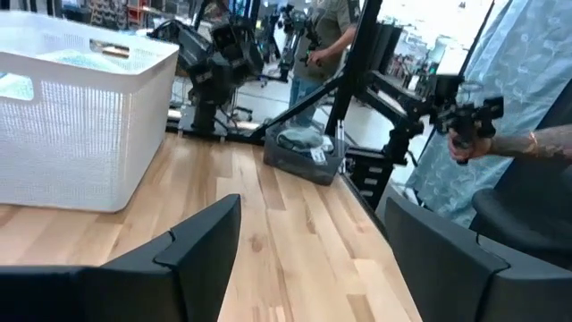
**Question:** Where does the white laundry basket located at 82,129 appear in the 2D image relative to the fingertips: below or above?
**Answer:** Above.

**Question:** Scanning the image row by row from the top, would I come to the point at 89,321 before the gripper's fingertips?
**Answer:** No.

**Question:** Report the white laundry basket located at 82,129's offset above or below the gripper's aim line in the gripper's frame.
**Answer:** Down 2.8 centimetres.

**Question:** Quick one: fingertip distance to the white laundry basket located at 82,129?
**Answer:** 37.7 centimetres.

